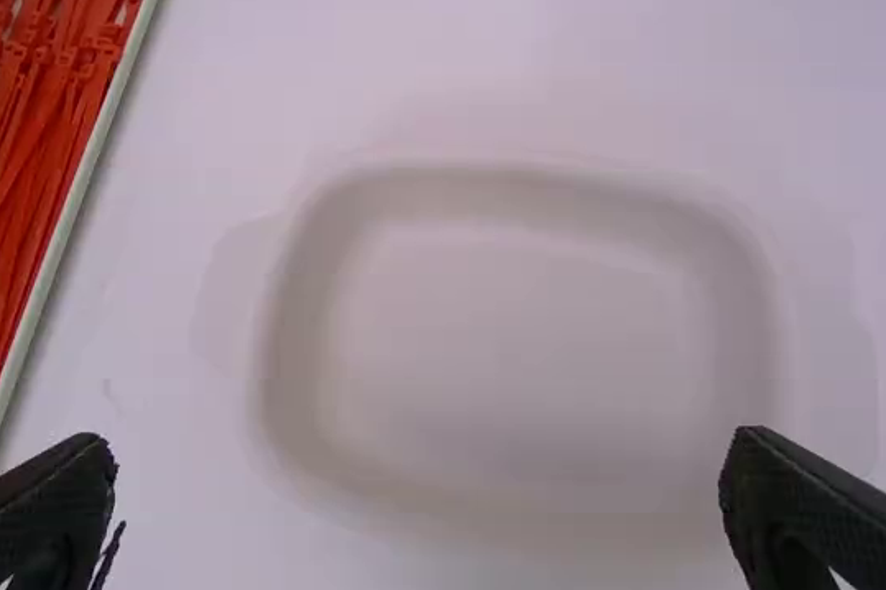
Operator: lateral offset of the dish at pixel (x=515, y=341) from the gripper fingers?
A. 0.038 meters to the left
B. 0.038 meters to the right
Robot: B
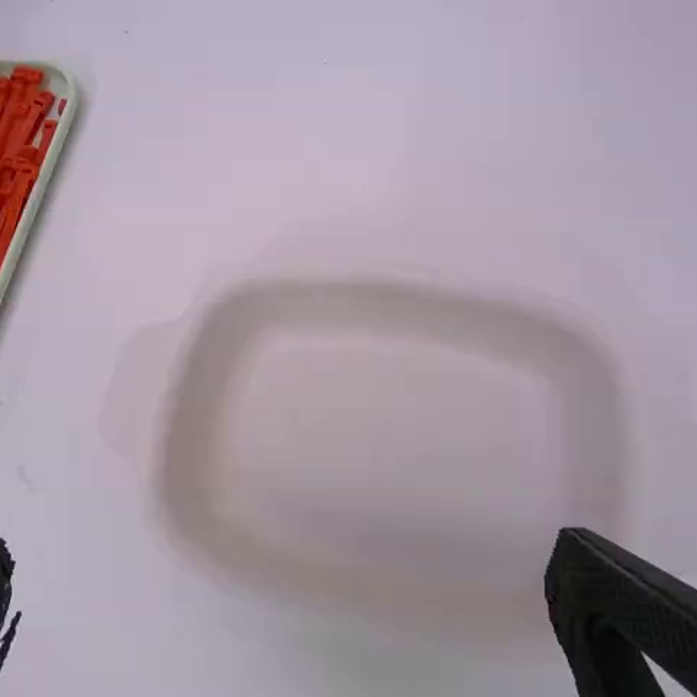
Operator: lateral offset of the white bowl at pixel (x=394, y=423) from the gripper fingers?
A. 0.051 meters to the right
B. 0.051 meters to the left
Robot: A
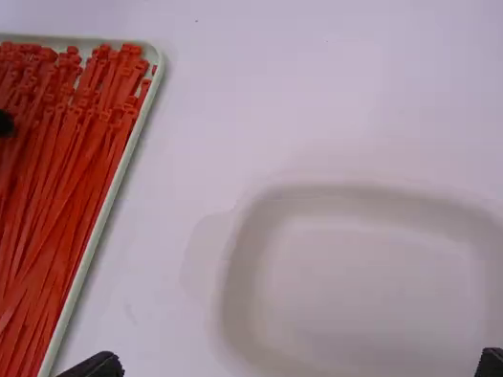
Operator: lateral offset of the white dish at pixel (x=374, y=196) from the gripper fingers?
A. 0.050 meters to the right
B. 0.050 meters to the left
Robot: A
